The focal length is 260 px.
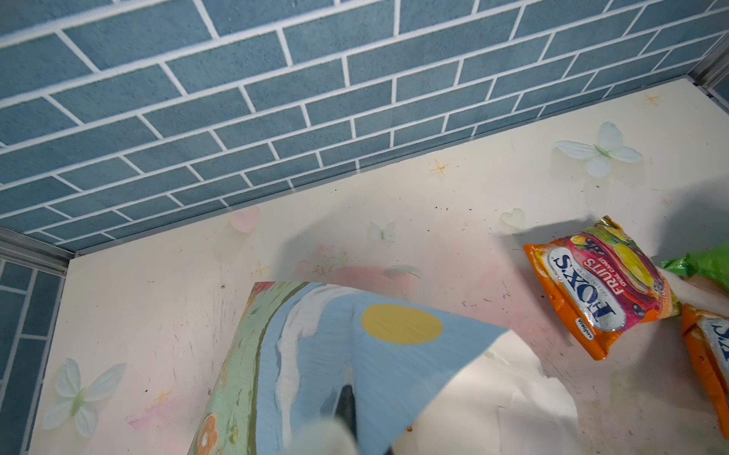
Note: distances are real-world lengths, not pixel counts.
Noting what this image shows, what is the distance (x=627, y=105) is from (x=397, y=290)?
500mm

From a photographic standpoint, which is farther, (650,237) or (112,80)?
(650,237)

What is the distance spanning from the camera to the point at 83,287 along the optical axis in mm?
423

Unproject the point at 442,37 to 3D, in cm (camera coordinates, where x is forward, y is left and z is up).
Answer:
(30.7, -10.5, 23.8)

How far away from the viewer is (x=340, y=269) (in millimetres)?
382

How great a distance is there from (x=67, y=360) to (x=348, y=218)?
0.466 meters

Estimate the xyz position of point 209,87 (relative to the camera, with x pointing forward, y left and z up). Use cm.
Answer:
(29.4, 16.7, 17.4)

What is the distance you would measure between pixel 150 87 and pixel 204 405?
0.361 metres

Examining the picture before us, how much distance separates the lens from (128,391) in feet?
1.154

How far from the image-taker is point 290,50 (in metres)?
0.282

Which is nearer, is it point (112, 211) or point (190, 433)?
point (190, 433)

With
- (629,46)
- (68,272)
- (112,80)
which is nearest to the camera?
(112,80)

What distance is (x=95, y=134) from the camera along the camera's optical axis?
30.8 centimetres

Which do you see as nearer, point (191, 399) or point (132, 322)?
point (191, 399)

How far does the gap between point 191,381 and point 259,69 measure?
38.0cm

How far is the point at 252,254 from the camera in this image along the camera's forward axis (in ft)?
1.341

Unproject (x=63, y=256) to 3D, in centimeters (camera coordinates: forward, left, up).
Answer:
(46.2, 52.6, -1.1)

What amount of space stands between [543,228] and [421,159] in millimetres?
209

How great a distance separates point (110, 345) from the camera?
0.380 meters

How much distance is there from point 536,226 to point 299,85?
37.5 centimetres

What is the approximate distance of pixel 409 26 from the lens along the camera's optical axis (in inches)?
11.38

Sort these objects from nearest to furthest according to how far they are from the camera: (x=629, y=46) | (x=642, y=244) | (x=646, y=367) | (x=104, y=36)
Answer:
(x=104, y=36) < (x=646, y=367) < (x=642, y=244) < (x=629, y=46)

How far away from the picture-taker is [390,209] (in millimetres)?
411
